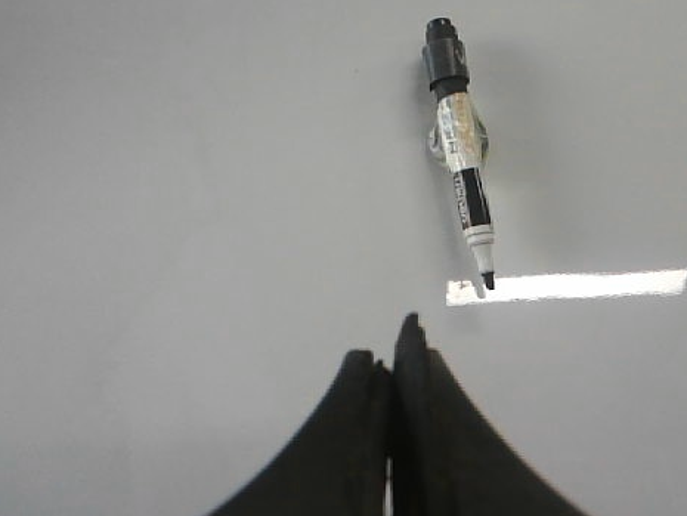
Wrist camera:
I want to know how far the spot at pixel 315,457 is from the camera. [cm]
8.7 centimetres
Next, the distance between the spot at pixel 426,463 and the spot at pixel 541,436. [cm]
27.8 centimetres
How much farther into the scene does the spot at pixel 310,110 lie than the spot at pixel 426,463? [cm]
29.0 centimetres
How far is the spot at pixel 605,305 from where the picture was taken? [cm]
35.0 centimetres
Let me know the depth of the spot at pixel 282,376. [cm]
36.0 centimetres
